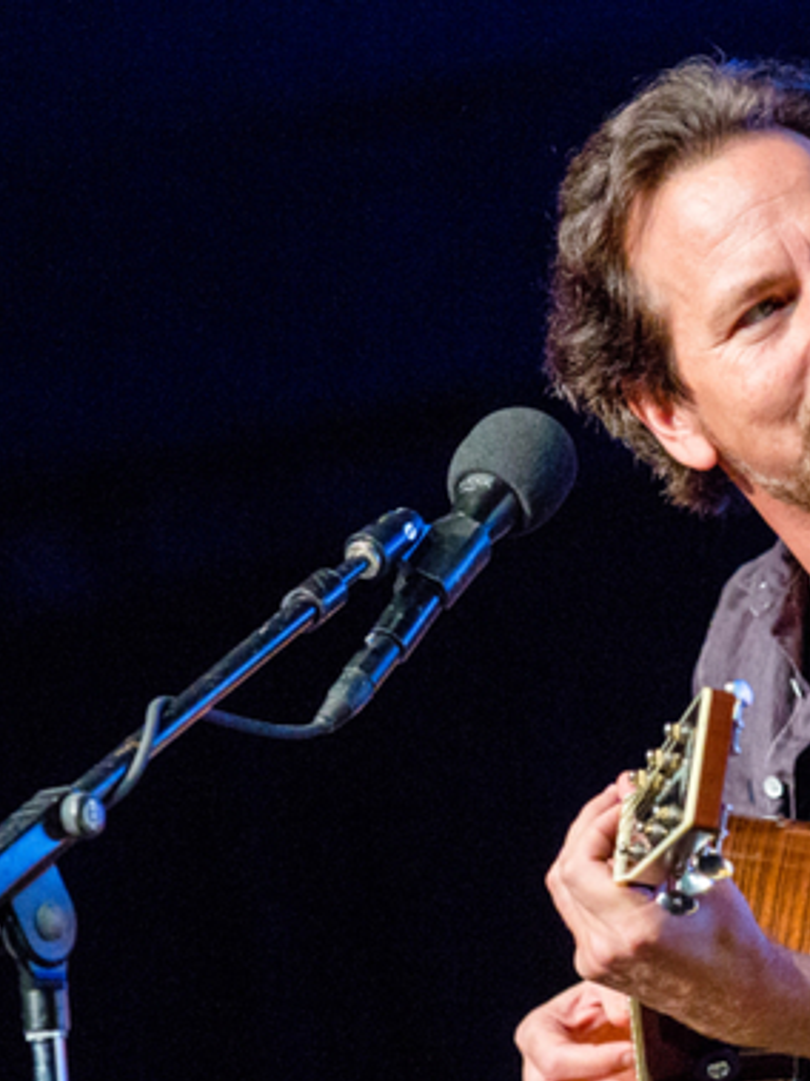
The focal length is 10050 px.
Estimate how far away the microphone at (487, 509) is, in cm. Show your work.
Edges: (546, 413), (335, 729)
True size parallel to the image plane ~ 24.9 cm
Apparent size = sqrt((546 - 335)**2 + (729 - 413)**2) = 380 px
Depth = focal length * true size / apparent size = 10050 * 24.9 / 380 = 658.5 cm
